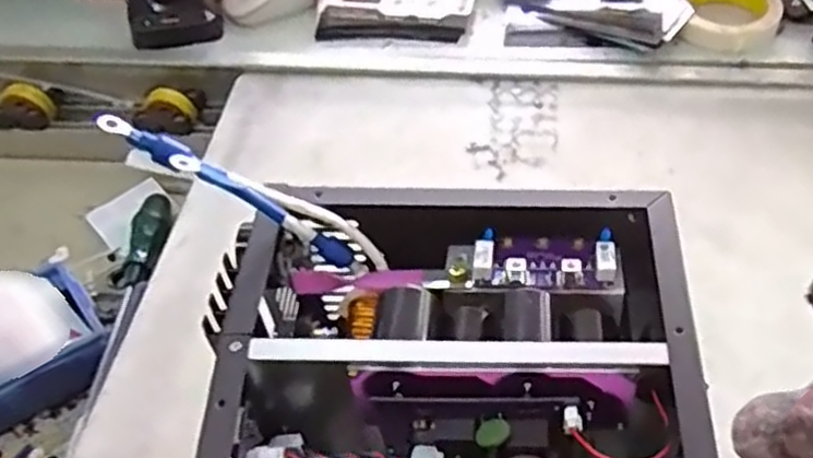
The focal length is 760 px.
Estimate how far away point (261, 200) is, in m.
0.40
